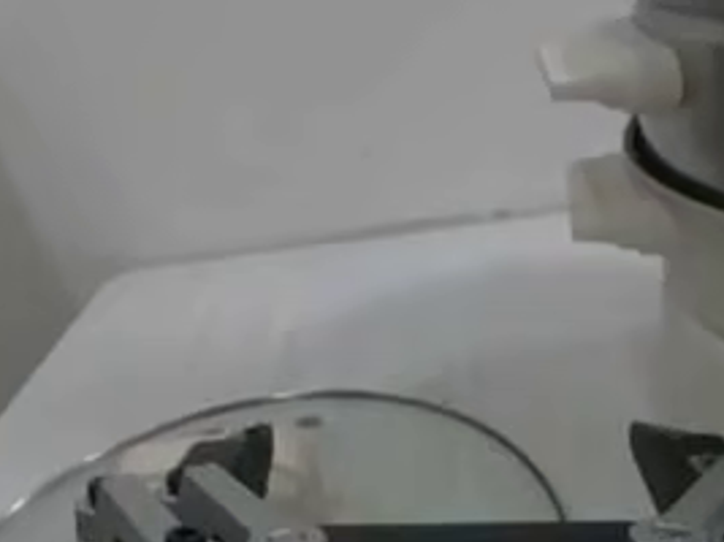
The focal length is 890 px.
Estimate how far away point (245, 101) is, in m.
0.701
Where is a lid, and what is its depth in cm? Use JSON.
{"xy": [383, 459], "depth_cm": 44.1}
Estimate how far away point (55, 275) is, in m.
0.759
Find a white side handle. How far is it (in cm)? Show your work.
Position in the image: (611, 69)
Edge pixels: (540, 66), (679, 66)
Size in the image = 679 - 540 = 139 px
Actual size: about 5.3 cm
Depth = focal length * actual size / size in the image = 890 * 5.3 / 139 = 33.9 cm
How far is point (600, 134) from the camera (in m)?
0.702
